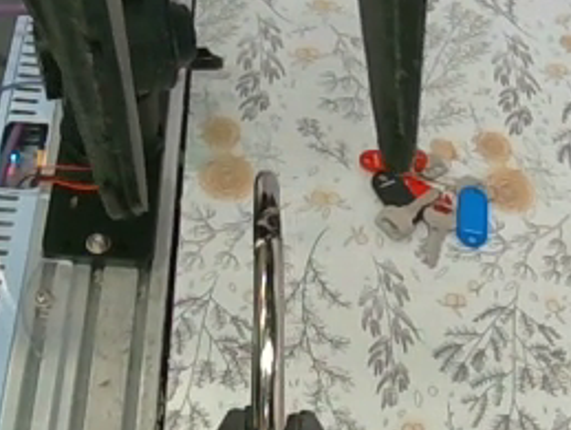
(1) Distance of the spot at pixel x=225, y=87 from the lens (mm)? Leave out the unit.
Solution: 654
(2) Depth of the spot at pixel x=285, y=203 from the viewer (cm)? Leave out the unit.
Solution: 59.7
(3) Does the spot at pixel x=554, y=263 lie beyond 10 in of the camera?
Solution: Yes
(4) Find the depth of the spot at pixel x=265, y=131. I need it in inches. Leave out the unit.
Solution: 24.9
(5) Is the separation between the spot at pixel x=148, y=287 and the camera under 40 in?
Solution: Yes
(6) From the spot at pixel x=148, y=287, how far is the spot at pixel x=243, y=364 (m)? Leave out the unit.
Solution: 0.079
